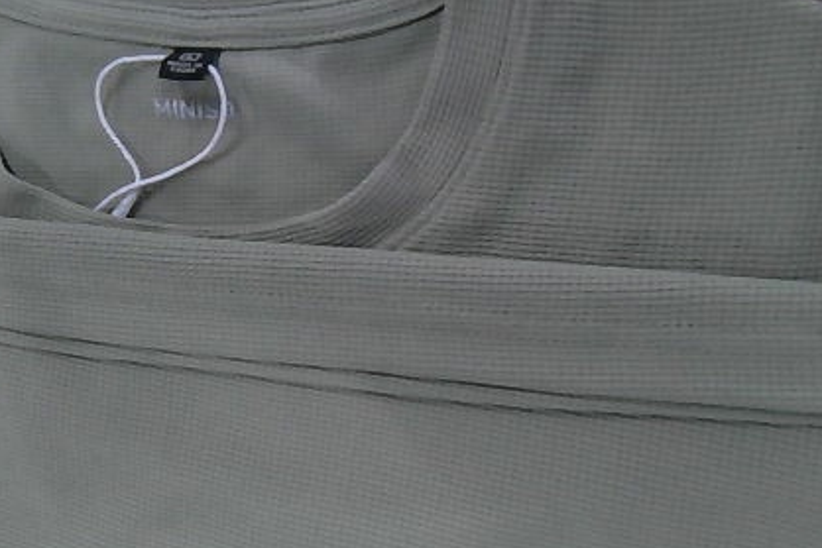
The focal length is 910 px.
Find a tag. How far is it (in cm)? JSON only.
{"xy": [187, 63], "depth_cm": 27.1}
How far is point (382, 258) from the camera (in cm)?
25.8
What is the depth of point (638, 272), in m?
0.24
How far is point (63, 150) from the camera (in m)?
0.28
